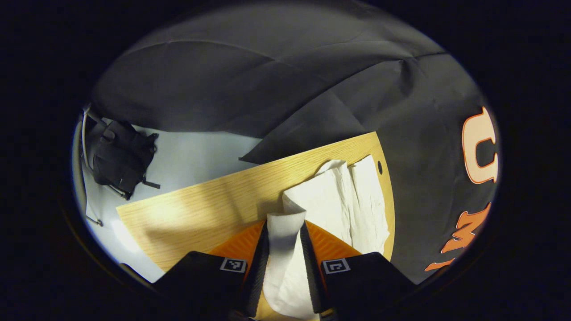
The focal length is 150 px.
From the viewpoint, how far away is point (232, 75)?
1.094 feet

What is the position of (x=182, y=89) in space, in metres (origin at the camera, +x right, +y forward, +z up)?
(-0.338, 0.321, 0.277)

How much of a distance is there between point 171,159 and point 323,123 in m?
0.835

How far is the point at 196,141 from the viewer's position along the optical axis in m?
0.731

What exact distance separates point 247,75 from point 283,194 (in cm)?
41.0

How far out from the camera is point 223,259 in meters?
0.060

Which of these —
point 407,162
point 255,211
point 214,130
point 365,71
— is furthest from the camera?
point 214,130

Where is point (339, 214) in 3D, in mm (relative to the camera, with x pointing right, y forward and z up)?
(85, 198, -92)

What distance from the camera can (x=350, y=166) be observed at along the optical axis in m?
0.267

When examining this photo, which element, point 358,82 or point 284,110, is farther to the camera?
point 284,110

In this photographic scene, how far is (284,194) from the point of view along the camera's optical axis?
0.149m

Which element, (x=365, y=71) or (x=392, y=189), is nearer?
(x=365, y=71)

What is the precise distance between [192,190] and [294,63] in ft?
1.421

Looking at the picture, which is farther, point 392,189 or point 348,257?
point 392,189

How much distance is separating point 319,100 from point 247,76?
0.288 metres

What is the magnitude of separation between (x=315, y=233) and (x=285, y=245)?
3.4 centimetres

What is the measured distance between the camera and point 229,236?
0.342 ft

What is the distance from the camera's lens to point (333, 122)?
574mm

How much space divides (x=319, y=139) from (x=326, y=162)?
49.8cm

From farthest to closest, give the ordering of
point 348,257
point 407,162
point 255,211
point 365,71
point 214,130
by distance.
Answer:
point 214,130 > point 407,162 > point 365,71 > point 255,211 > point 348,257

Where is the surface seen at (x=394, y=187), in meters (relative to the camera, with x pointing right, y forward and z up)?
(0.535, 0.535, -0.132)

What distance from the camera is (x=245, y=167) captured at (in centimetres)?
92.7

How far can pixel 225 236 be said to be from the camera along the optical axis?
10.2 cm
